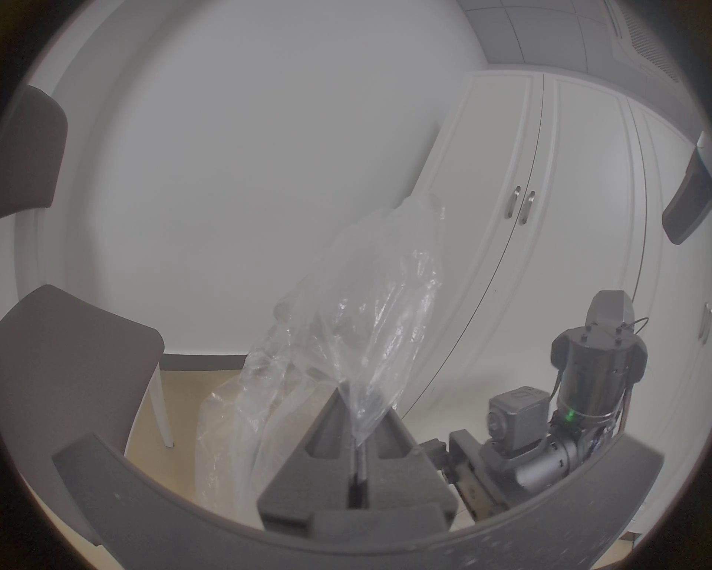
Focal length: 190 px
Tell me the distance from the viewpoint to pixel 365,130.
About 65 centimeters

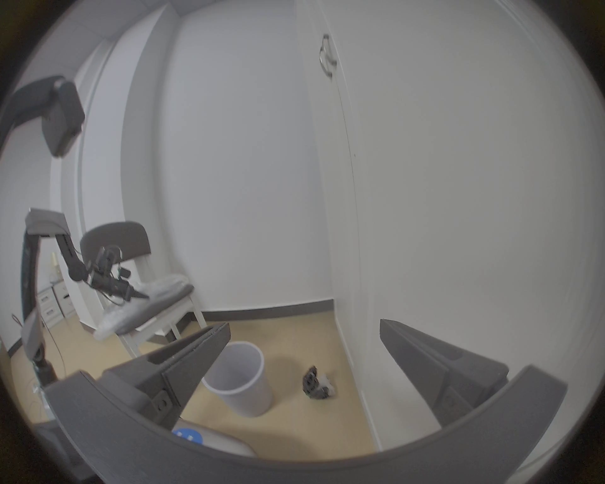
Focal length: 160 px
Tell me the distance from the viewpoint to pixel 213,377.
About 44 centimeters

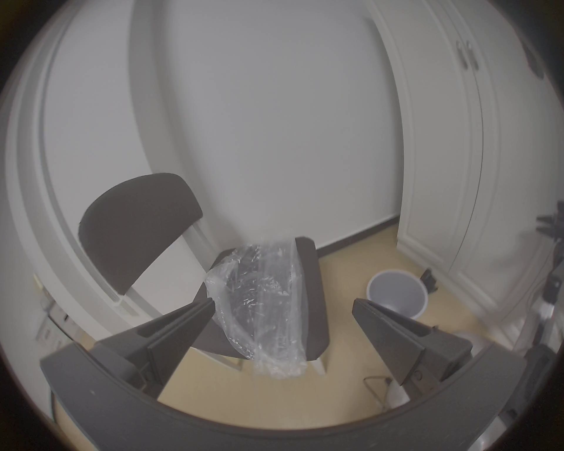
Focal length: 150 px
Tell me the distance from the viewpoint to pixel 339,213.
About 92 centimeters

